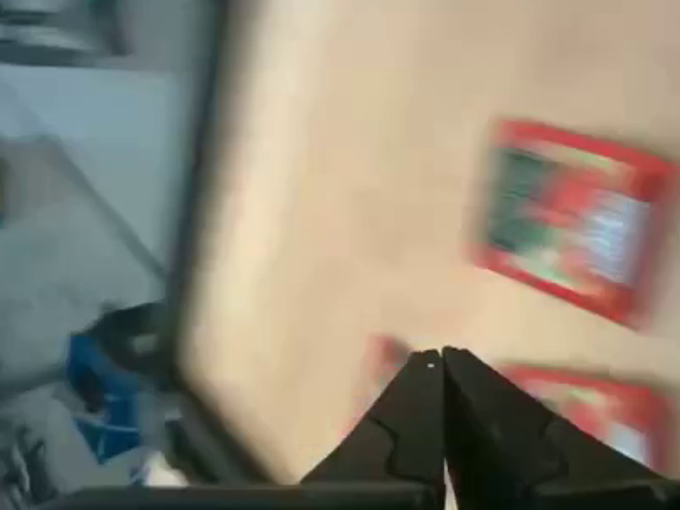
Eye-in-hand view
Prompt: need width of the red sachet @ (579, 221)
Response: Around 2.7 in across.

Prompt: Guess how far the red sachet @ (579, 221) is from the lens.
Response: Roughly 8.2 in.

